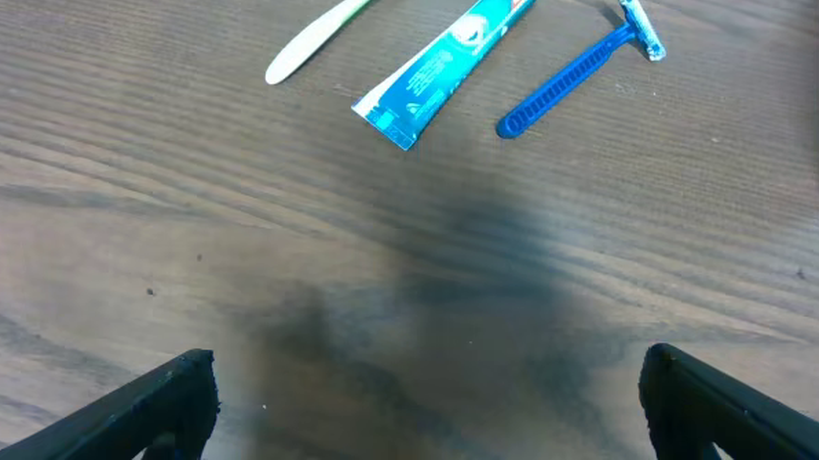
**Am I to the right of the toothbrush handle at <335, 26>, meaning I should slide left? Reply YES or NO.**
YES

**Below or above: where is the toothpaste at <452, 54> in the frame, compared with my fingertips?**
above

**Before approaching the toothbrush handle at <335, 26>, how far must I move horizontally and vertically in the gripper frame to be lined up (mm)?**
left by 43, up by 57

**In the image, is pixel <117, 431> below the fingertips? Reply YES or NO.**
YES

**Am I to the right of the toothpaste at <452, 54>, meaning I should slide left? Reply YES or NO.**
NO

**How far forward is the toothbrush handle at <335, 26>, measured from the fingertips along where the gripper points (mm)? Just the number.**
177

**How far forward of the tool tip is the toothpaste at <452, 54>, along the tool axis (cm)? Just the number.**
15.7

